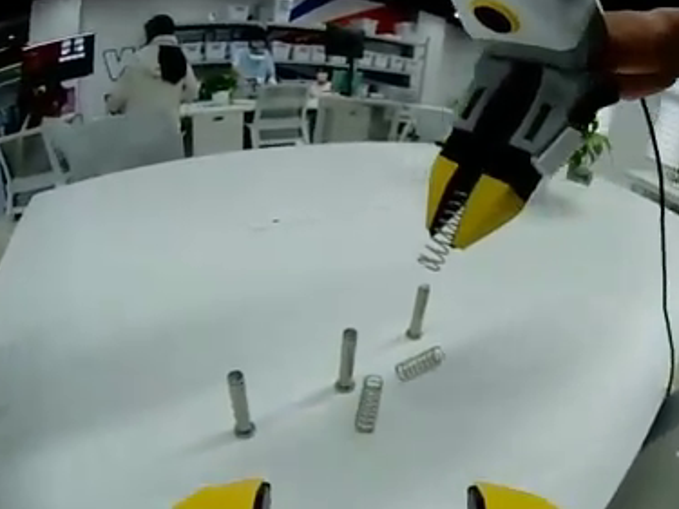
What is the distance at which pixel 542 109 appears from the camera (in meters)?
0.184

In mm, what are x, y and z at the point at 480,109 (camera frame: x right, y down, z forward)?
(85, -94, 217)

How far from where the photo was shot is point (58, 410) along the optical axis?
0.817ft

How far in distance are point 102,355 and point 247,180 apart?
0.605 m

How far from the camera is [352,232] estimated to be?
23.86 inches

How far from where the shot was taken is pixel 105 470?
0.209 m

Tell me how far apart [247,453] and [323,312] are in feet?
0.618

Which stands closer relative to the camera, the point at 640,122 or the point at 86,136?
the point at 86,136

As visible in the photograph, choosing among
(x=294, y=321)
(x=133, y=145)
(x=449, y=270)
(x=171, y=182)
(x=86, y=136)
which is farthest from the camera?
(x=133, y=145)

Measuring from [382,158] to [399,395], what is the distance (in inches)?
37.80

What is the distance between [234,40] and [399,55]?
9.624 ft

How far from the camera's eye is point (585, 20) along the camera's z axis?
144mm

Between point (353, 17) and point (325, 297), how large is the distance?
6716 millimetres

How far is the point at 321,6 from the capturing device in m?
5.414

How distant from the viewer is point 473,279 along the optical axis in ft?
1.626

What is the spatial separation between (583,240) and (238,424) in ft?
2.551

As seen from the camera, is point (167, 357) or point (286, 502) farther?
point (167, 357)

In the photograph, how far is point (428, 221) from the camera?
0.232 metres

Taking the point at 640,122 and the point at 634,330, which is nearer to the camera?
the point at 634,330

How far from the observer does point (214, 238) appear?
0.565 m

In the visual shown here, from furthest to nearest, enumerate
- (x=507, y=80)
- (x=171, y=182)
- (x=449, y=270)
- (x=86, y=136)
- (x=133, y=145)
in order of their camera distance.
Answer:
(x=133, y=145) > (x=86, y=136) > (x=171, y=182) > (x=449, y=270) > (x=507, y=80)

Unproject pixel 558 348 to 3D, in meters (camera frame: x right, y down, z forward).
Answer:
(0.244, 0.099, 0.367)

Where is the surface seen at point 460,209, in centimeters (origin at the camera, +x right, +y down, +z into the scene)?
(7.2, -2.9, 22.1)
